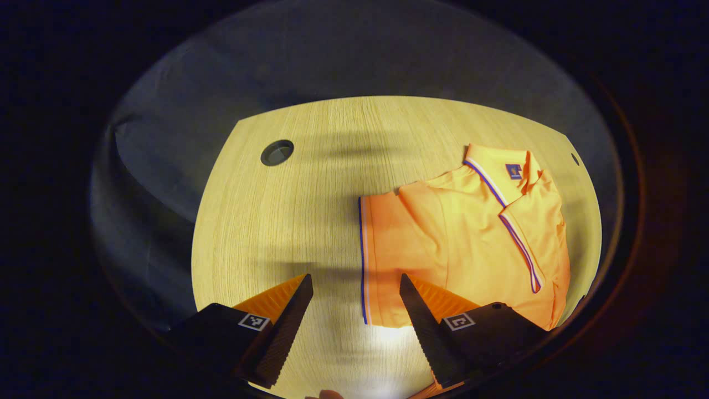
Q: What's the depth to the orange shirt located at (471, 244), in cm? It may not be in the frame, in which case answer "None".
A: 16.8 centimeters
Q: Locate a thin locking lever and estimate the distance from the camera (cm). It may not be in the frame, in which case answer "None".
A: None
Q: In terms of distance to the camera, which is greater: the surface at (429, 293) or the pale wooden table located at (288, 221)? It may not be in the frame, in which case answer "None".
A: The pale wooden table located at (288, 221)
